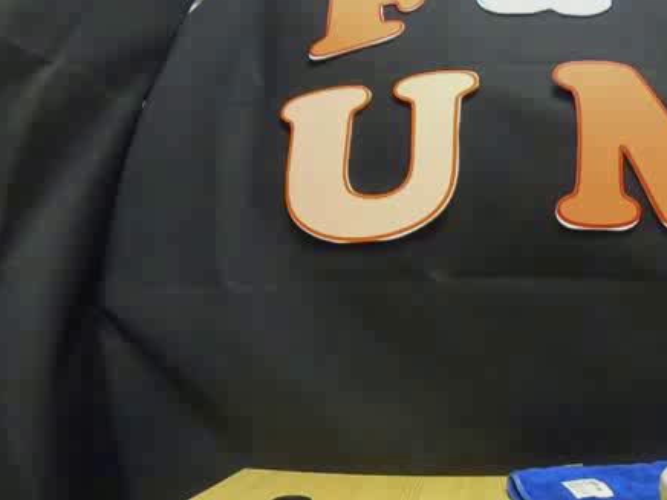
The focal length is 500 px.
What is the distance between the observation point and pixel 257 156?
0.824 m

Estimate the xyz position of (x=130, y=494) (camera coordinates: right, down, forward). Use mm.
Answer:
(-389, 432, 710)

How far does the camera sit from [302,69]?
2.823 ft

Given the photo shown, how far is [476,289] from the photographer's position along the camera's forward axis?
651 mm

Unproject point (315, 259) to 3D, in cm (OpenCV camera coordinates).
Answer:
(-2.7, 1.5, 73.8)

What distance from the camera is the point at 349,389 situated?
675 mm

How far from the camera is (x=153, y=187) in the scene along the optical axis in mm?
862

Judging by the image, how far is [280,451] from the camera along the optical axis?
26.83 inches

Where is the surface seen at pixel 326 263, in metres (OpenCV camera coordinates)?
(-0.010, 0.022, 0.731)

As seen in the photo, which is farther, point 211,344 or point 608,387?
point 211,344

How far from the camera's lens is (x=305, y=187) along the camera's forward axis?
77.4cm

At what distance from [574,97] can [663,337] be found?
1.454ft

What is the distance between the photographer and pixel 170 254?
810mm

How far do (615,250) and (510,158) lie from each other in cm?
21.8

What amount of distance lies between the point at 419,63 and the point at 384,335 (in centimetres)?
52.3

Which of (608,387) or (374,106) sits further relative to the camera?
(374,106)

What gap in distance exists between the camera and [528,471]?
1.760 ft

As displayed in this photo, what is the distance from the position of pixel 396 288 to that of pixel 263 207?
0.268 metres

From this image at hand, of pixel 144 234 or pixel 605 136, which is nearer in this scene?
pixel 605 136

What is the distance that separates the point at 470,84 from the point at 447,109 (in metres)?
0.066

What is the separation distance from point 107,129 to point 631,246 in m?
0.929
